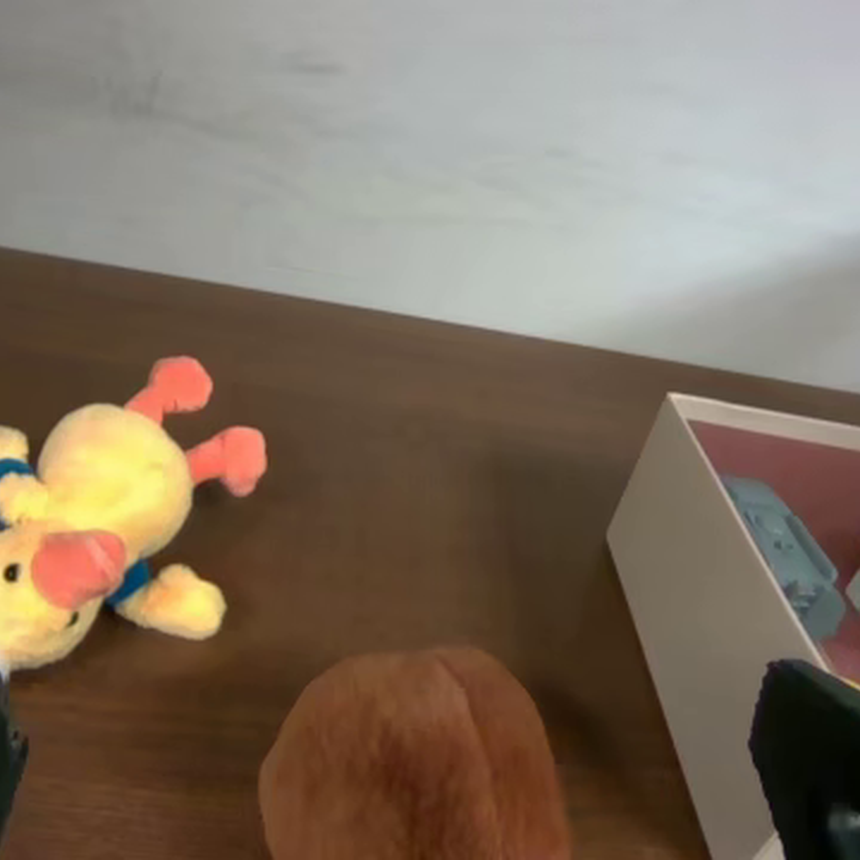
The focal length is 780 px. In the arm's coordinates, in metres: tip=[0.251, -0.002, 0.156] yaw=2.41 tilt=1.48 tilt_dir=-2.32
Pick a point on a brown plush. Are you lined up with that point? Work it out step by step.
Brown plush: at (409, 772)
Spot straight below the gripper: below the image
Offset right in the image ≈ 0.022 m
Offset up in the image ≈ 0.053 m
Image right, in the arm's axes = (cos(yaw), sin(yaw)) = (cos(2.41), sin(2.41)) = (-0.744, 0.668)
Image up, in the arm's axes = (-sin(yaw), cos(yaw)) = (-0.668, -0.744)
Move = offset right × image right + offset up × image up = 0.022 × (-0.744, 0.668) + 0.053 × (-0.668, -0.744) = (-0.052, -0.025) m
New position = tip + move = (0.251, -0.002) + (-0.052, -0.025) = (0.199, -0.027) m
Length of the move = √((-0.052)² + (-0.025)²) = 0.058 m
Lined up (within 0.02 m)? 0.058 ≥ 0.02, so no
